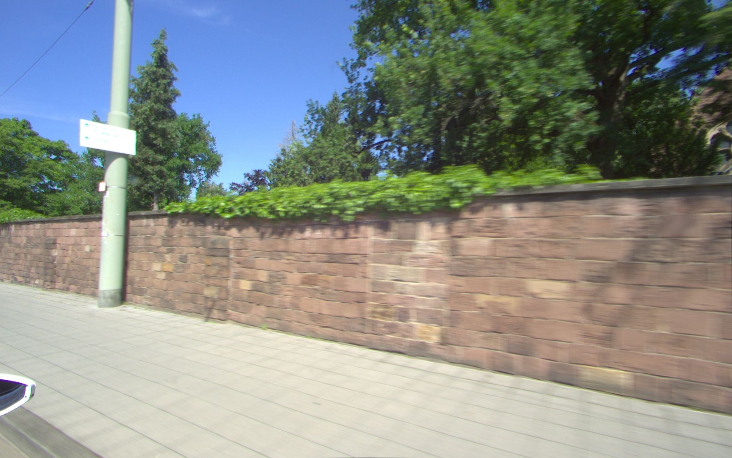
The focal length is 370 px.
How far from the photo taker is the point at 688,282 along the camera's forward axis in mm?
3267

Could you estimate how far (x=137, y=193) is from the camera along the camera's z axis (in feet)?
62.6

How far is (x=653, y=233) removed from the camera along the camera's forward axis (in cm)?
341

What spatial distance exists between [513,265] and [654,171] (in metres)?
18.8

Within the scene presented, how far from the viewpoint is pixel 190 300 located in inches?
270

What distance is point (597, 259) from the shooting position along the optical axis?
362cm

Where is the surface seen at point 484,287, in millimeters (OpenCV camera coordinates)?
(1311, 552, 4159)

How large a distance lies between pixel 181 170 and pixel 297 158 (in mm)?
31025

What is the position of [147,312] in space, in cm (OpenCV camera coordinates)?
(-428, 143, 732)

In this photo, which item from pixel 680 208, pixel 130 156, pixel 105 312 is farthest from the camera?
pixel 130 156

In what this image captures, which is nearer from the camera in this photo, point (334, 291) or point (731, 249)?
point (731, 249)

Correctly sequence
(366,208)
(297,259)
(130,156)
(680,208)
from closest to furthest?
(680,208), (366,208), (297,259), (130,156)

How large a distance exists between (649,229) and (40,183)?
2102 inches

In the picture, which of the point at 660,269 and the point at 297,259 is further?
the point at 297,259

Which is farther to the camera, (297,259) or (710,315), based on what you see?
(297,259)

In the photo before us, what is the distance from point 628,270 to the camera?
3.48 metres

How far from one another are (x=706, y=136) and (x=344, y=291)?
26.3m

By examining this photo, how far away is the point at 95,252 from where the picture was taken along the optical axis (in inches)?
320

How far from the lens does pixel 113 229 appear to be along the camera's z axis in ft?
28.3

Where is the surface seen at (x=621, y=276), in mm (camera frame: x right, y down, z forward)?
(2389, 363, 3508)

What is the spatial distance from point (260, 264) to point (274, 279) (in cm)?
43

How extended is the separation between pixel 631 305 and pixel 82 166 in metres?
51.8

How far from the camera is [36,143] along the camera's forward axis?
42841 millimetres
